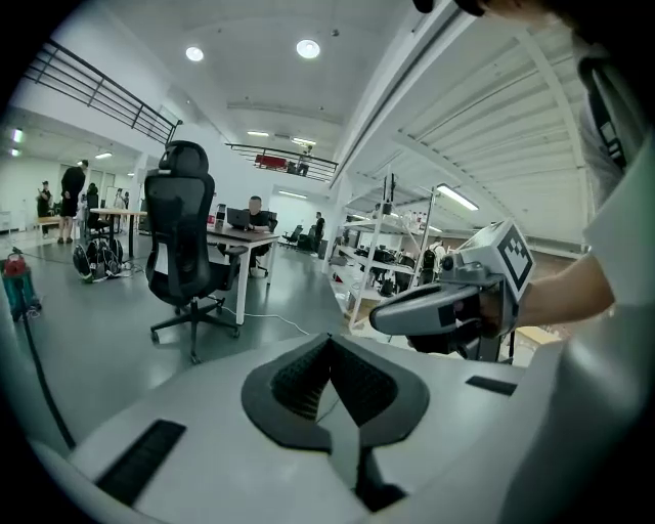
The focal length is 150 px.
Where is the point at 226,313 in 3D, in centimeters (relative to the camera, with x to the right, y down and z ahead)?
(-95.7, 51.0, 127.3)

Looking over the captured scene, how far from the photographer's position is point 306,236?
5.902m

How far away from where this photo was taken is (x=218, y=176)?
11.381 ft

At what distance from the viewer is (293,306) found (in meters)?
1.793

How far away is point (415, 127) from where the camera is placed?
156.7cm

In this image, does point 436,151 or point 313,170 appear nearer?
point 436,151

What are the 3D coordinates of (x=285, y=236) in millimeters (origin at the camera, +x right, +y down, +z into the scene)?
(-1702, -917, 5995)

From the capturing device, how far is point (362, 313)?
1.852 meters

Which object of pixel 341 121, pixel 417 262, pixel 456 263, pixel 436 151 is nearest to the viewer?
pixel 456 263

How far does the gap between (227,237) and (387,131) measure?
2.166m

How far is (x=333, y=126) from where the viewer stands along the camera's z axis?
213.98 inches

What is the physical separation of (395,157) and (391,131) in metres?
1.037

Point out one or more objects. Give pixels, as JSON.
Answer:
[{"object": "vacuum cleaner", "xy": [14, 281]}]

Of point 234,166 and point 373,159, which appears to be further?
point 234,166

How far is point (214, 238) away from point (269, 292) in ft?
3.792

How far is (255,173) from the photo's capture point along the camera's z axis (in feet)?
12.290

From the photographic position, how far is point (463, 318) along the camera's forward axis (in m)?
0.110

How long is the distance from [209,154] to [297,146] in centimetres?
512.9
